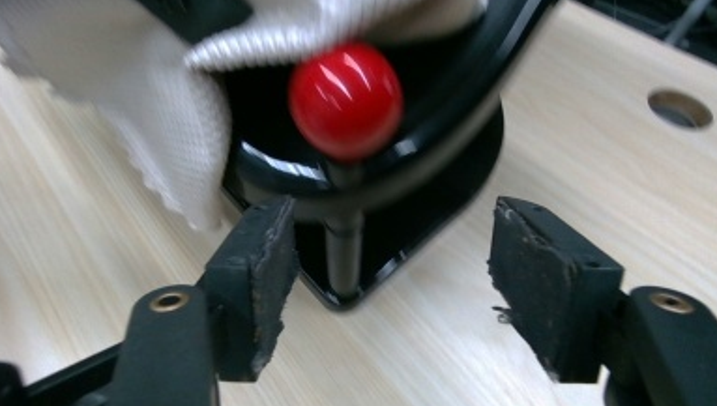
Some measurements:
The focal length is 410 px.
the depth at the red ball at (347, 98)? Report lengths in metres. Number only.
0.110
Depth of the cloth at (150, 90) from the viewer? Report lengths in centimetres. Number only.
15.1
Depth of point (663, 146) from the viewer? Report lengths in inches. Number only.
12.2
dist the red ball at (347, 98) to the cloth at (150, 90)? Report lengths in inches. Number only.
3.4
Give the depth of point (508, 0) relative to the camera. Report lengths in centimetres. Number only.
14.6
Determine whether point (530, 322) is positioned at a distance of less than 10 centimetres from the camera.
yep
